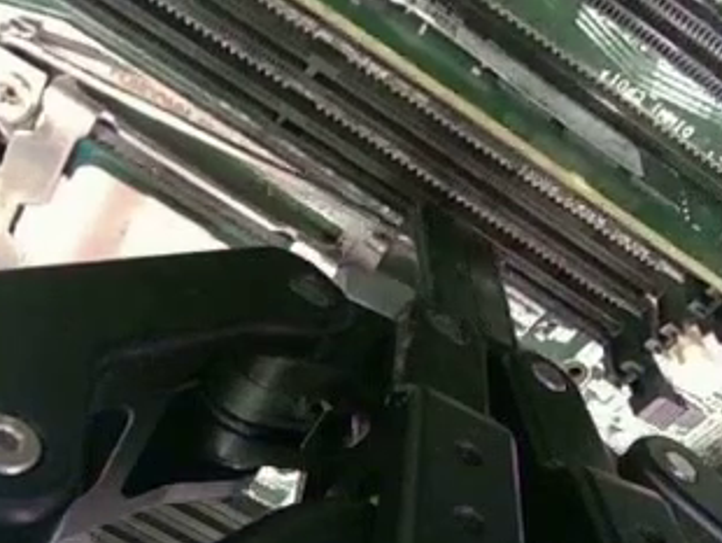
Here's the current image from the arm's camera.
Of the pair the surface at (x=413, y=525) and the surface at (x=157, y=196), the one farther out is the surface at (x=157, y=196).
Measured from the camera, the surface at (x=434, y=418) is ten centimetres away.
Taking depth into account, the surface at (x=208, y=441) and the surface at (x=413, y=395) are three centimetres apart.
The surface at (x=208, y=441) is at a depth of eleven centimetres.
The scene depth at the surface at (x=278, y=213) is seventeen centimetres.
Measured from the camera, the surface at (x=175, y=443) is eleven centimetres away.
Along the camera's viewing axis, the surface at (x=413, y=395) is ten centimetres out.
The straight-line distance between the surface at (x=434, y=418) and the surface at (x=278, y=213) is eight centimetres.
